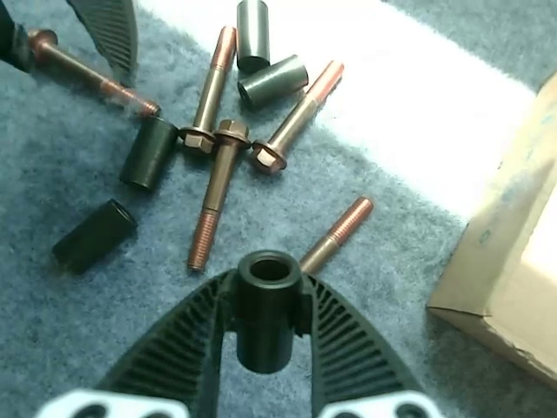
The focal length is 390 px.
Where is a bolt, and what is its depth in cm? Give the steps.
Pixel: (231, 135)
Opposite edges: (206, 263), (236, 121)
Apparent size = sqrt((236 - 206)^2 + (263 - 121)^2) = 145 px
Real size ≈ 7.0 cm
Depth = focal length * real size / apparent size = 390 * 7.0 / 145 = 18.8 cm
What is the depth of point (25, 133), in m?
0.196
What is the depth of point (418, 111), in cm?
21.5
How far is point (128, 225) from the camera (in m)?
0.181
